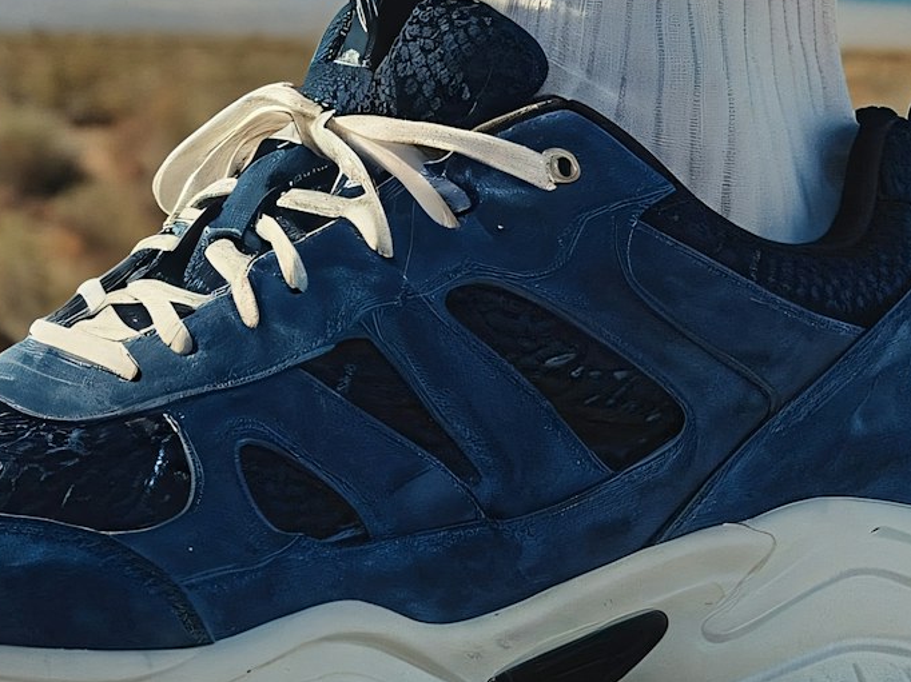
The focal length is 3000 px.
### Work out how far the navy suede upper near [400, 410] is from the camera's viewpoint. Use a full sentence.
The distance from the camera to the navy suede upper near [400, 410] is 628 mm.

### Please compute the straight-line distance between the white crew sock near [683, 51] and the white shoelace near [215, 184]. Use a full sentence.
Measured point to point, the white crew sock near [683, 51] and the white shoelace near [215, 184] are 110 mm apart.

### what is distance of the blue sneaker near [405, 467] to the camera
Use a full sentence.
The distance between the lens and the blue sneaker near [405, 467] is 624 mm.

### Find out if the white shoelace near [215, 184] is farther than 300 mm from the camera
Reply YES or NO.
YES

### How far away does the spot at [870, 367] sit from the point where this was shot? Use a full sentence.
Seen from the camera, the spot at [870, 367] lies at a depth of 676 mm.

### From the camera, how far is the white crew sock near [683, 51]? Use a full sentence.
The white crew sock near [683, 51] lies at roughly 680 mm from the camera.

